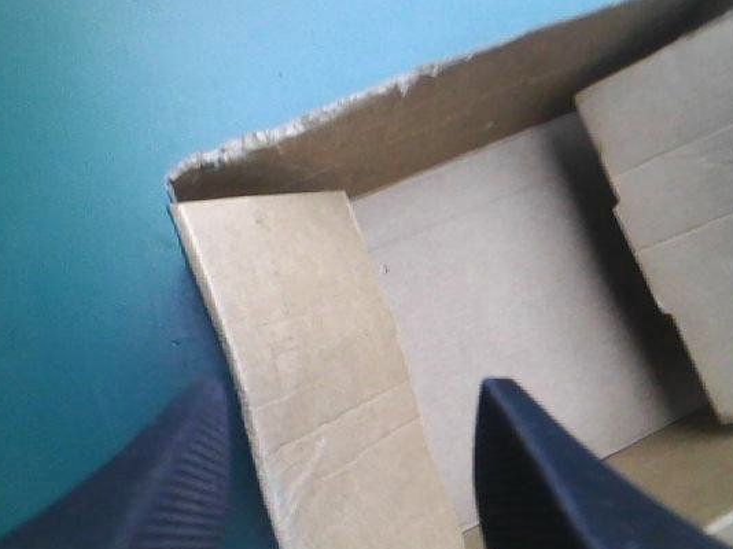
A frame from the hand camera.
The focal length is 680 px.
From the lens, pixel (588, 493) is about 8.3 centimetres away.
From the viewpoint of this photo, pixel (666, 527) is 7.6 centimetres away.
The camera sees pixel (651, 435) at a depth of 34.5 centimetres.
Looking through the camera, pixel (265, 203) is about 24.5 centimetres away.
